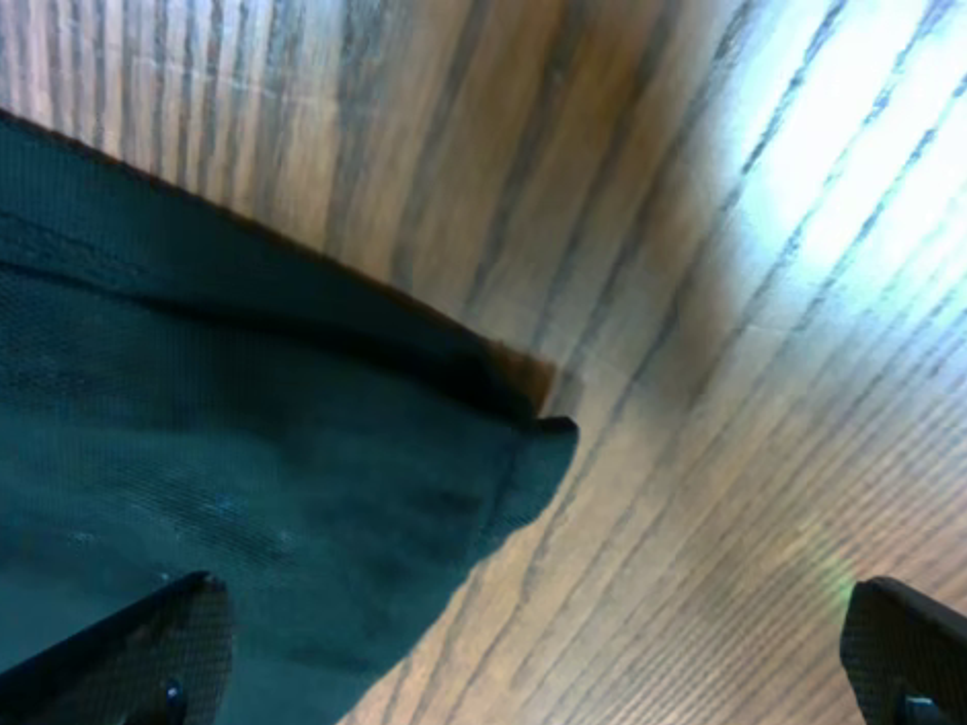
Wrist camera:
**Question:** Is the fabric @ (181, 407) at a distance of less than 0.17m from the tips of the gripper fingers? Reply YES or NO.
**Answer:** YES

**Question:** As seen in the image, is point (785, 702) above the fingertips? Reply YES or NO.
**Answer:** NO

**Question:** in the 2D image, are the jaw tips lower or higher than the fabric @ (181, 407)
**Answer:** lower

